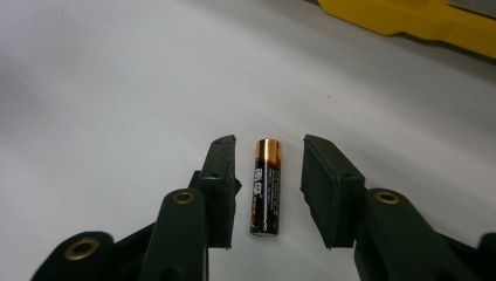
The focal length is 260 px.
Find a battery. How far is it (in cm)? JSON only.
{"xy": [267, 185], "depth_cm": 12.9}
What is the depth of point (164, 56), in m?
0.192
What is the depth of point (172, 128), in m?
0.161
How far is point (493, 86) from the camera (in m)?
0.153
